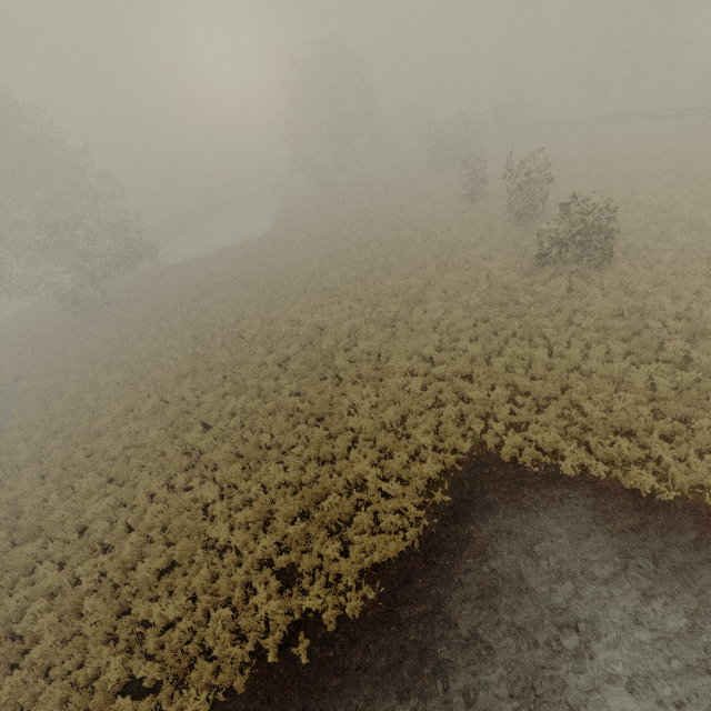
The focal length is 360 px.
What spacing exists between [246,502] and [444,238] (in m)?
18.5

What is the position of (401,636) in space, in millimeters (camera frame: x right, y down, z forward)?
(958, 5832, 7391)

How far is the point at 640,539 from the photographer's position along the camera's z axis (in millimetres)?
7504

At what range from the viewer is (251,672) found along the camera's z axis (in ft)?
25.0

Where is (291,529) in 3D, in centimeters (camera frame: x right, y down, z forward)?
(-168, 458, 937)

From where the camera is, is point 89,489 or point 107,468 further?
point 107,468

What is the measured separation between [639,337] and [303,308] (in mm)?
15424

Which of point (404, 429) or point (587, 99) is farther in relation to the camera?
point (587, 99)

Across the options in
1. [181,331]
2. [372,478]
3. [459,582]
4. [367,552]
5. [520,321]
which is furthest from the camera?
[181,331]

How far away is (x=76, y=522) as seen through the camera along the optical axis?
12.3 meters

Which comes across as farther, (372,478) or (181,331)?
(181,331)

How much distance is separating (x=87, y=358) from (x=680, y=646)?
31161mm

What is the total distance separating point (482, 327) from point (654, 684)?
1027 cm

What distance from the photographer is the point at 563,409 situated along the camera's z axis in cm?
1048

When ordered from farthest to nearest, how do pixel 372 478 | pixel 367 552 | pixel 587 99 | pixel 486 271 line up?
pixel 587 99, pixel 486 271, pixel 372 478, pixel 367 552

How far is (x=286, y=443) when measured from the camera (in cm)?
1241

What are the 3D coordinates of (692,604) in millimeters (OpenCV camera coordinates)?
(6202, 4588, 6539)

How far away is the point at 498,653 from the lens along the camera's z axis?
6.77 meters

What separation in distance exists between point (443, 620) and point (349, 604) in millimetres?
2020

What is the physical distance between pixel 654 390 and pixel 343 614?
10.2 meters
